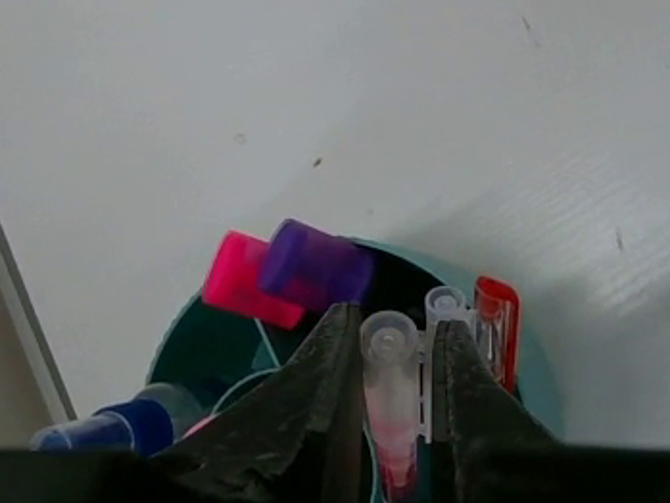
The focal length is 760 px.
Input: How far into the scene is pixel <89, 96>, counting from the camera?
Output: Roughly 438 millimetres.
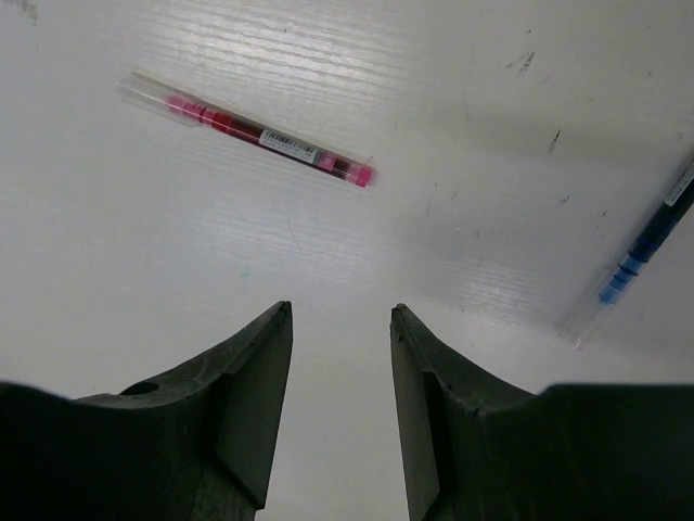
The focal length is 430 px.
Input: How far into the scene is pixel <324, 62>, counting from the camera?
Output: Roughly 199 millimetres.
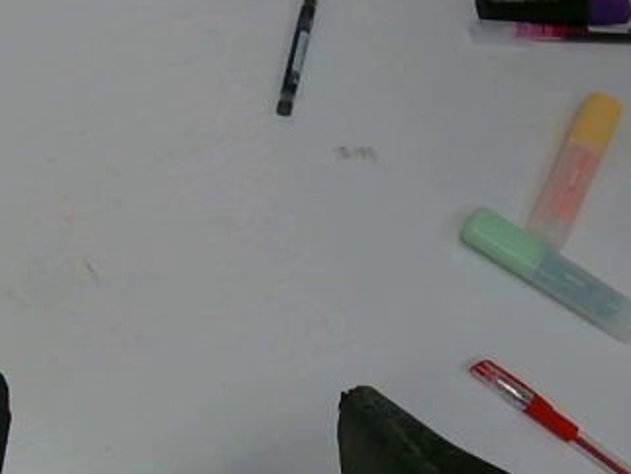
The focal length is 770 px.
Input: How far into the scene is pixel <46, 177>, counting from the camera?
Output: Roughly 413 millimetres.
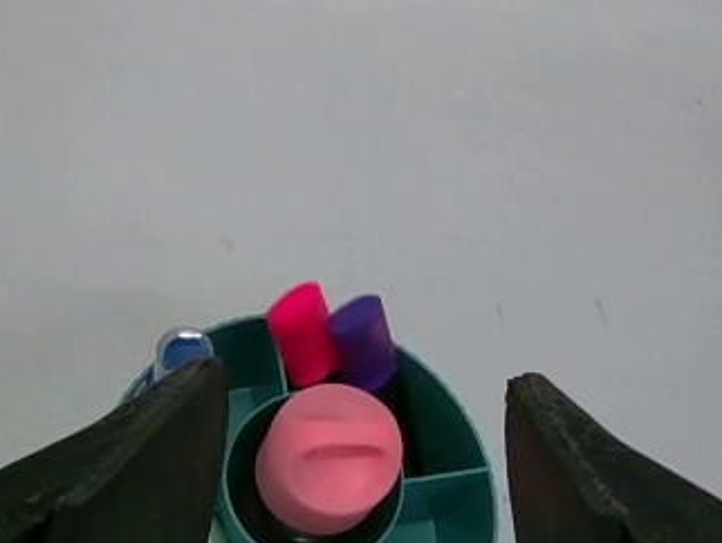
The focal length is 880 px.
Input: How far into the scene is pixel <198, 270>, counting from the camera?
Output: Roughly 460 millimetres.
